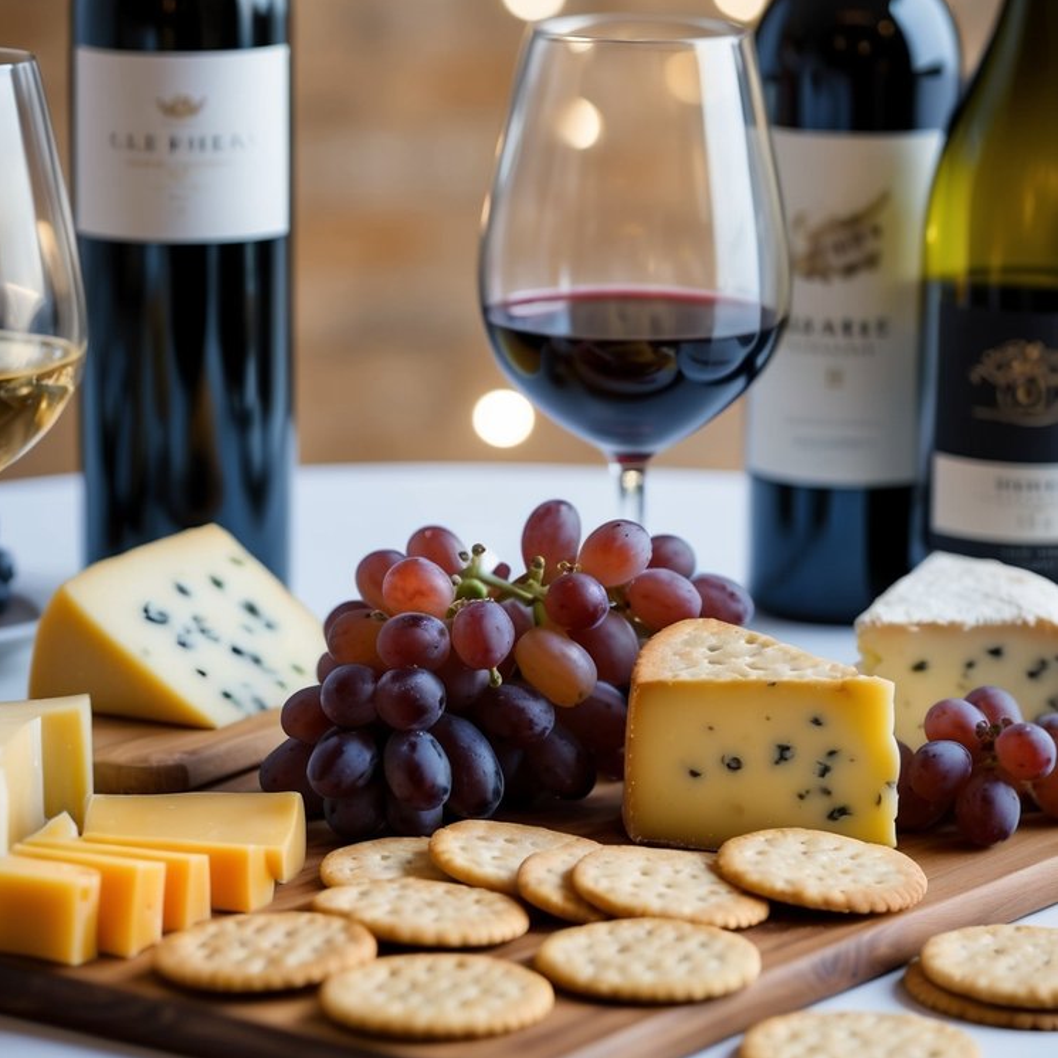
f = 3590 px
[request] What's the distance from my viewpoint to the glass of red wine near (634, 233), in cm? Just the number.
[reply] 113.4
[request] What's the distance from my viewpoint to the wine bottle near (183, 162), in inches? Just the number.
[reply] 46.6
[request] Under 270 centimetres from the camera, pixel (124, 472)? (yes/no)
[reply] yes
